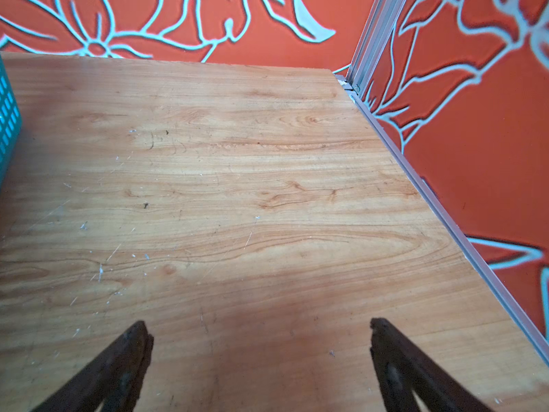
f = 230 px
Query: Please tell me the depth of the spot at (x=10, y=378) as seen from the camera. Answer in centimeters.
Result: I'd say 12 cm.
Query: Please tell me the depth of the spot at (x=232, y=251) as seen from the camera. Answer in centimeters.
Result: I'd say 19 cm.
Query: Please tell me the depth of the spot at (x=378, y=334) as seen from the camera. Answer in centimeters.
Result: I'd say 9 cm.
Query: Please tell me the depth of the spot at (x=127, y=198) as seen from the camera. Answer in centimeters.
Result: I'd say 20 cm.
